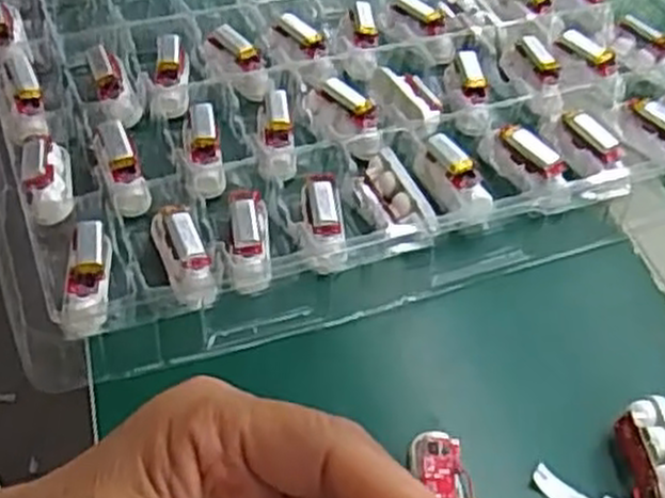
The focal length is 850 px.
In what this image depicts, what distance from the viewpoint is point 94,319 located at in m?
0.394

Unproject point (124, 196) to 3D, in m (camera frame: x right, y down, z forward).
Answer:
(-0.113, -0.028, 0.449)

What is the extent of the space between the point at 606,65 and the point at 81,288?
362 millimetres

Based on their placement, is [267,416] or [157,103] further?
[157,103]

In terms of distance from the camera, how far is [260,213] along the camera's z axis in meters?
0.457

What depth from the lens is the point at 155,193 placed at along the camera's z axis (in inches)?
17.85

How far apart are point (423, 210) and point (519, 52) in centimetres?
16.4

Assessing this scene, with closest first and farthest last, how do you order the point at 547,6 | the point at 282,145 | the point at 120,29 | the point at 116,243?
the point at 116,243
the point at 282,145
the point at 120,29
the point at 547,6

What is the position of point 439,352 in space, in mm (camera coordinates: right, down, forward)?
(53, 53, 451)

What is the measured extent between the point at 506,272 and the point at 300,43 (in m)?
0.200

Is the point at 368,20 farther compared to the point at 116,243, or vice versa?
the point at 368,20

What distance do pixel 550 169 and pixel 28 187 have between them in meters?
0.284

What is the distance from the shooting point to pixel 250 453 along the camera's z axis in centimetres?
20.7

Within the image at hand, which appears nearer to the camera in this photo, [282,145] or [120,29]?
[282,145]

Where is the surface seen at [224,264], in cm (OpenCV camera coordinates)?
(-5.4, 0.8, 41.7)

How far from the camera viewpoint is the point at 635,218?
1.615 feet

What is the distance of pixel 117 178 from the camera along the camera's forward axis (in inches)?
17.69

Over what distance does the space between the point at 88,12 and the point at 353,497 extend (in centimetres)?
48.8

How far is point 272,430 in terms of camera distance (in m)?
0.207

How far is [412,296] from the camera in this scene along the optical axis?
443 mm

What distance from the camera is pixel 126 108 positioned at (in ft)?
1.630

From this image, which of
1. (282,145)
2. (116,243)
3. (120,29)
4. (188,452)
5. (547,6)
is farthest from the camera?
(547,6)

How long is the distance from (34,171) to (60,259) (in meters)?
0.049
